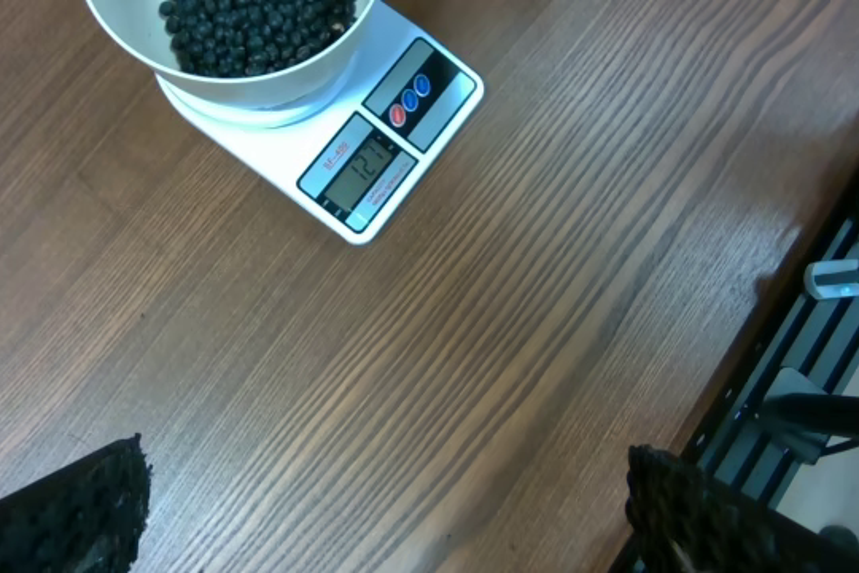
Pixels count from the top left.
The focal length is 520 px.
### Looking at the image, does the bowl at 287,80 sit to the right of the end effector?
nope

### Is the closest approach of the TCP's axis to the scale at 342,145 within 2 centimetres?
nope

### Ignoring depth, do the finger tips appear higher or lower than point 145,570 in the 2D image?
higher

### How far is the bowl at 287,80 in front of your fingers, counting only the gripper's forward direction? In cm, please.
roughly 22.4 centimetres

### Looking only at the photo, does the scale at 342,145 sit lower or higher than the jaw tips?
higher

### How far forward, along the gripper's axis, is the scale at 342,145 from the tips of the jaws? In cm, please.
roughly 27.9 centimetres

